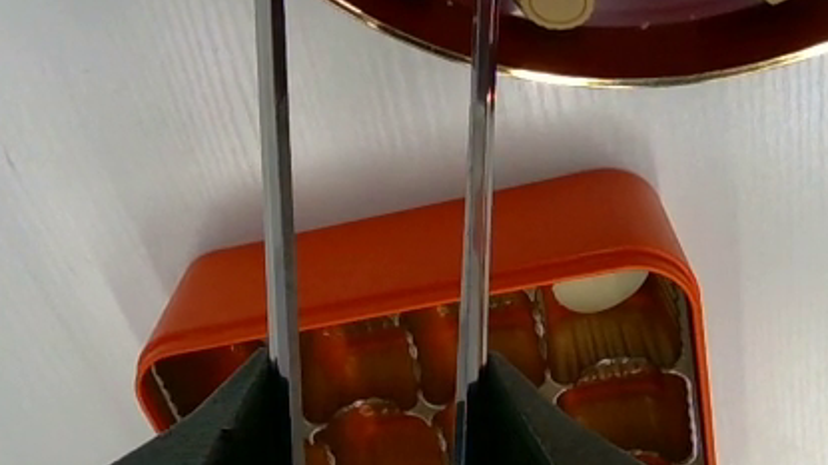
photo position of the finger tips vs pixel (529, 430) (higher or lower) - Higher.
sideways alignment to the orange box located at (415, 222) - 11 mm to the right.
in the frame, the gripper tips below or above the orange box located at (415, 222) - Below.
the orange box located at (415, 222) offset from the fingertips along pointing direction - 106 mm.
